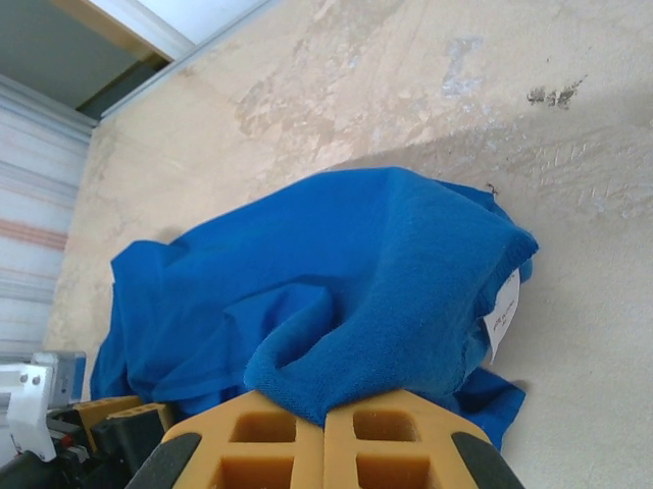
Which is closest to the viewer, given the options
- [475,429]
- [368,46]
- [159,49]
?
[475,429]

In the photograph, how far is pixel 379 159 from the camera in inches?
13.83

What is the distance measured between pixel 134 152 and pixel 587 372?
2.212ft

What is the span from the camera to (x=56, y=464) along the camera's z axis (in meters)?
0.300

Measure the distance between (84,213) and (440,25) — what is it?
2.189ft

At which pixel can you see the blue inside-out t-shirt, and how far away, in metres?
[337, 275], 0.312 metres

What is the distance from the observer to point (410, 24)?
1.216ft

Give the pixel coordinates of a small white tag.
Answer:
(503, 313)

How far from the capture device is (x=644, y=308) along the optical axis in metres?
0.216

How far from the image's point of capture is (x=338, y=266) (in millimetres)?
315

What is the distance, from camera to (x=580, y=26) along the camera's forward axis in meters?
0.276

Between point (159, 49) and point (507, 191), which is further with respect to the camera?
point (159, 49)

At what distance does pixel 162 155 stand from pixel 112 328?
0.259m

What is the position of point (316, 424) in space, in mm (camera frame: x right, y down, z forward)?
(-1, 31, 67)

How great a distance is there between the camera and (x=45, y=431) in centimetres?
29.6

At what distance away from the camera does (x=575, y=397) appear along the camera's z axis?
22.3 cm

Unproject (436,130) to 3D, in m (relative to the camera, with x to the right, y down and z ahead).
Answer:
(0.091, -0.090, 0.324)

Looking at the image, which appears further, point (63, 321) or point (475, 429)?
point (63, 321)

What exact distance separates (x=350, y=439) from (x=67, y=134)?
95.5cm
